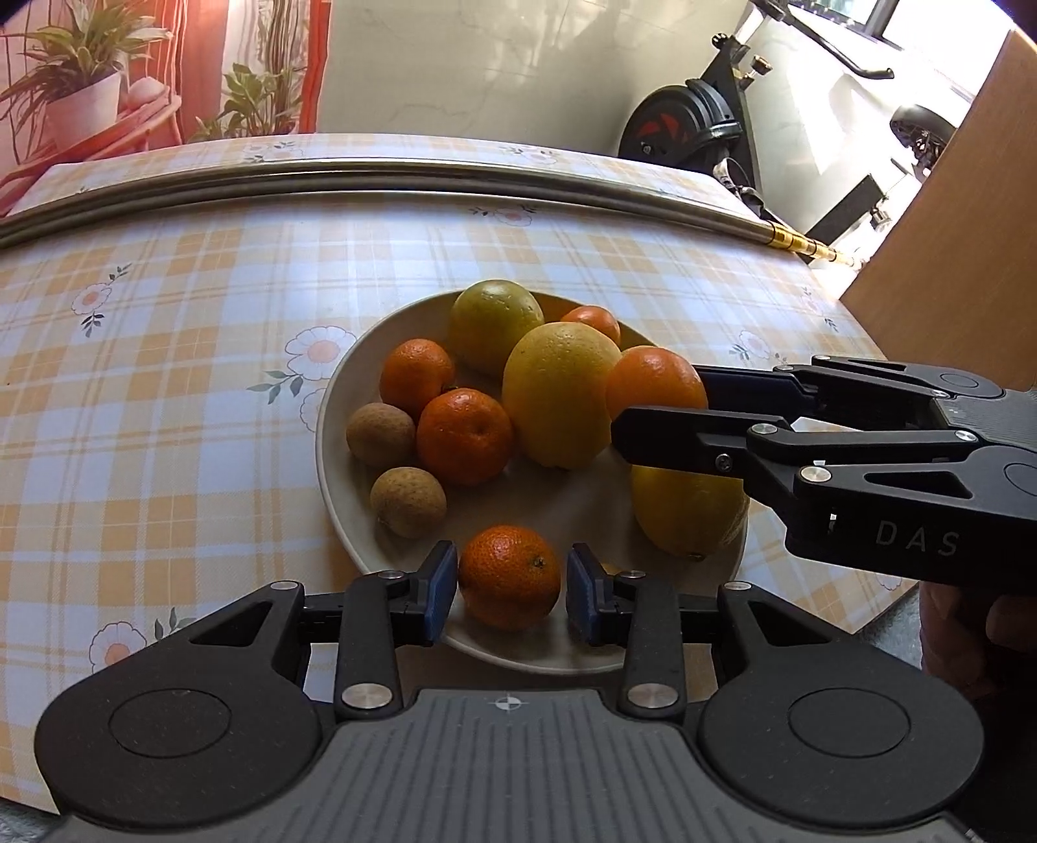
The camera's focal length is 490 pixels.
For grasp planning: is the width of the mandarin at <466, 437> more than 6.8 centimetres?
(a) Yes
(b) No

(b)

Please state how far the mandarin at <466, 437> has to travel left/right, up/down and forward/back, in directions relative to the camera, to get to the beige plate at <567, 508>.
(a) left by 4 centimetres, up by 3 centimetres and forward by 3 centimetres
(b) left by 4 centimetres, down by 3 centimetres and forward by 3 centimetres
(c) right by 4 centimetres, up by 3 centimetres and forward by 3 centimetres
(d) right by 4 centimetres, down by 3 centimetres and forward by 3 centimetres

(d)

